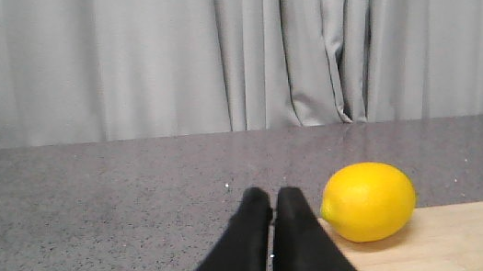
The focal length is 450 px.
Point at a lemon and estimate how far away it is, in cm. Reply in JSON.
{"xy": [370, 197], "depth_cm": 36.6}
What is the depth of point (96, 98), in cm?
70.2
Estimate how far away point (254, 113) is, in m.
0.734
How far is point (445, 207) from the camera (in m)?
0.450
